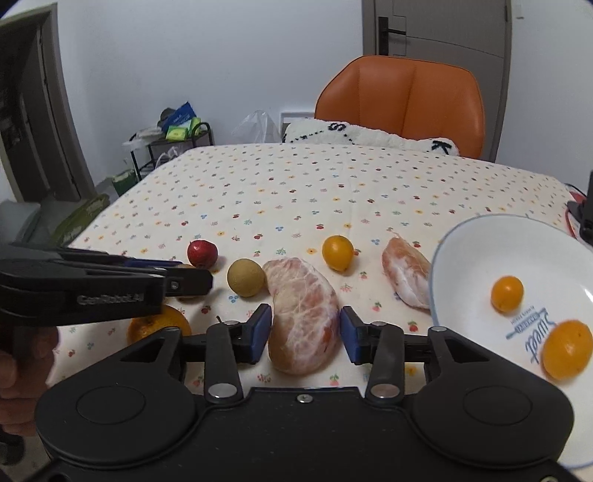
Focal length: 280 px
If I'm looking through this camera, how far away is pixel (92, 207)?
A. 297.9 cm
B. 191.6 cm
B
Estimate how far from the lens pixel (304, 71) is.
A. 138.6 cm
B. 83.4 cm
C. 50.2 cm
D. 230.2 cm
A
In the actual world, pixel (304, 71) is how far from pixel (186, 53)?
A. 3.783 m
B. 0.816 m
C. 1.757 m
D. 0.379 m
B
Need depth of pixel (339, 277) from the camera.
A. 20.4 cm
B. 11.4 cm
A
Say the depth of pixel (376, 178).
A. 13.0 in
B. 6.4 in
A
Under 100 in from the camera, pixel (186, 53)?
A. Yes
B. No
A
